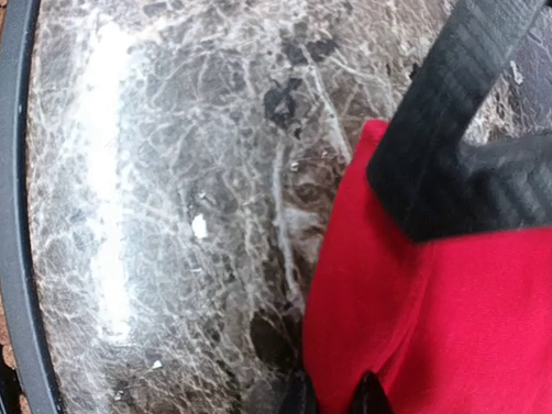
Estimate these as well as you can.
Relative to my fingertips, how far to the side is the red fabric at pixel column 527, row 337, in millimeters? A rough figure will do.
That's 62 mm right.

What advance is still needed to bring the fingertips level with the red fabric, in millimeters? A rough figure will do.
The red fabric is 26 mm ahead.

